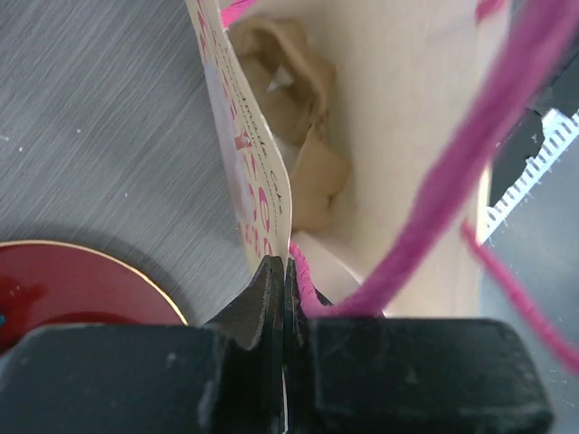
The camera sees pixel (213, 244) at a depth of 15 inches.
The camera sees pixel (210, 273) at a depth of 15 inches.
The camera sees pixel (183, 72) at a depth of 13 inches.
